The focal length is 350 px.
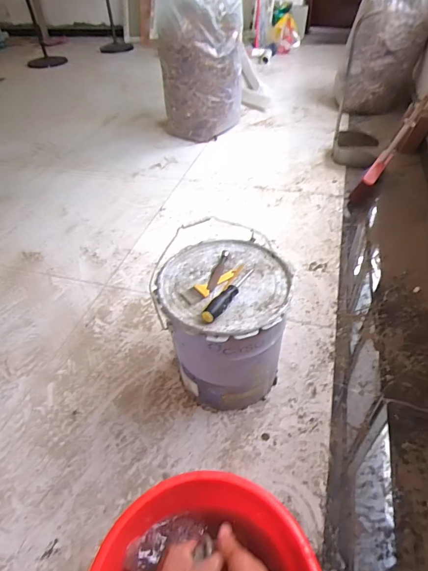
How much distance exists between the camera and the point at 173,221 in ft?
4.95

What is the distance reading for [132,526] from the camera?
500 mm

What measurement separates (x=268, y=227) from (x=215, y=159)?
26.12 inches

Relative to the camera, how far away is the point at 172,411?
88.8 cm

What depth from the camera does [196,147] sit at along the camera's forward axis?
2.01m

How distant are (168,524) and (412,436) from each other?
1.956 ft

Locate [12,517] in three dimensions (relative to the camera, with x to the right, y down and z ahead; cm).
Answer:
(-42.3, 48.5, 73.7)

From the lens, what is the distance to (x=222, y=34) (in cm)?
180.6

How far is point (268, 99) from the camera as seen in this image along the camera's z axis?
93.17 inches

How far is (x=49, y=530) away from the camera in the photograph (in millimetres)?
715

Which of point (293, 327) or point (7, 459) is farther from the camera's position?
point (293, 327)

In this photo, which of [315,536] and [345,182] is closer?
[315,536]

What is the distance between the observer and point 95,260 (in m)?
1.35

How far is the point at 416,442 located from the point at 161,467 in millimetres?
587

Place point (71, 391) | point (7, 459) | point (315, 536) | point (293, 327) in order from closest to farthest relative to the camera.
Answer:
point (315, 536)
point (7, 459)
point (71, 391)
point (293, 327)

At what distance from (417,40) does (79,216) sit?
82.09 inches

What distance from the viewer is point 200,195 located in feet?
5.40

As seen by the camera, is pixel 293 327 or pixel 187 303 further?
pixel 293 327

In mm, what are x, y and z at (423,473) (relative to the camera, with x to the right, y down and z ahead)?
(451, 405, 758)

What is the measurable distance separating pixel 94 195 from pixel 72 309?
79.3 cm

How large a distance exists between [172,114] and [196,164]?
1.427ft

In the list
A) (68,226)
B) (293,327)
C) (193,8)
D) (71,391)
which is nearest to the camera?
(71,391)

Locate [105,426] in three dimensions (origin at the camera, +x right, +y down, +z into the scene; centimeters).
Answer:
(-26.9, 34.9, 87.1)
